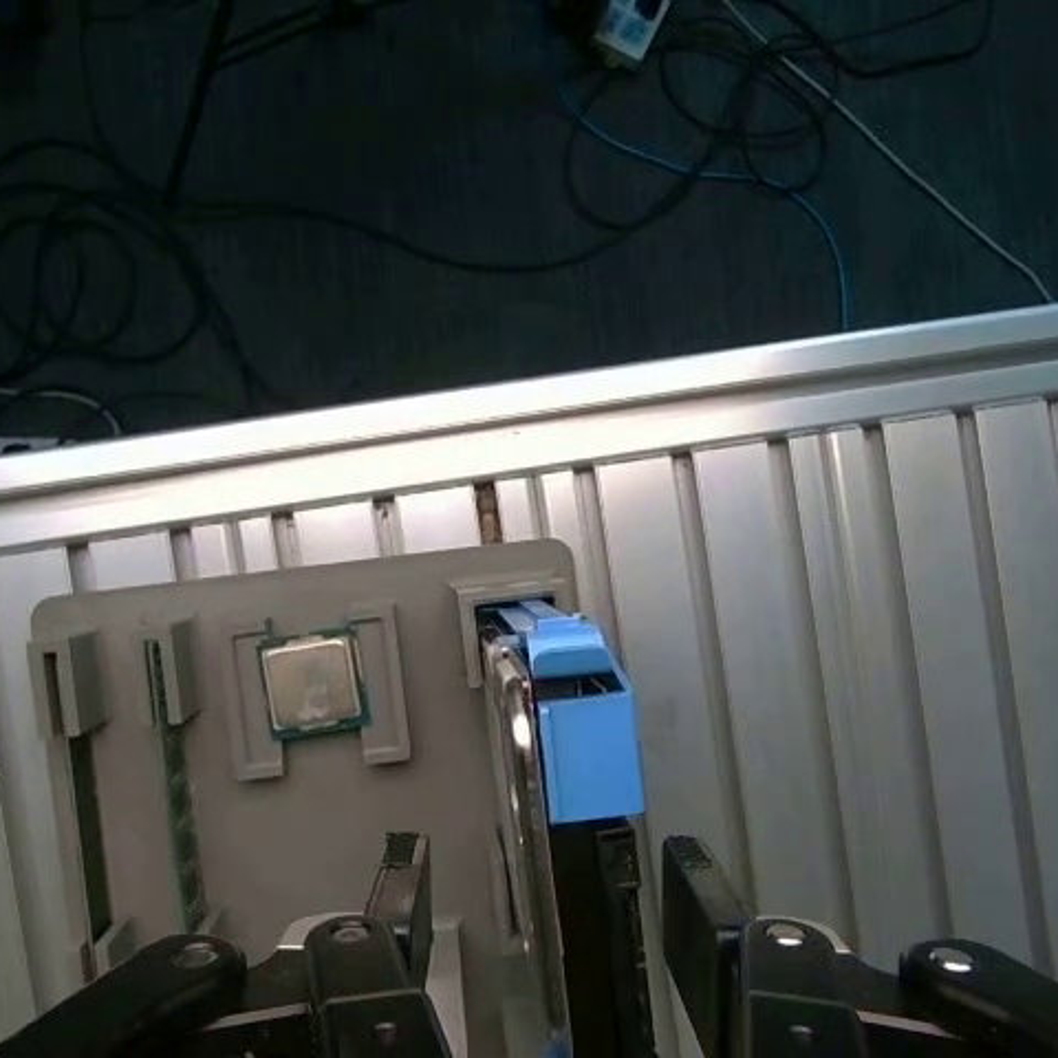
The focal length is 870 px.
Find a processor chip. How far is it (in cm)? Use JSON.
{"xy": [311, 671], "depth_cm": 32.2}
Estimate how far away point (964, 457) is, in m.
0.356
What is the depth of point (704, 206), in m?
1.187
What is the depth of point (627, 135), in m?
1.181
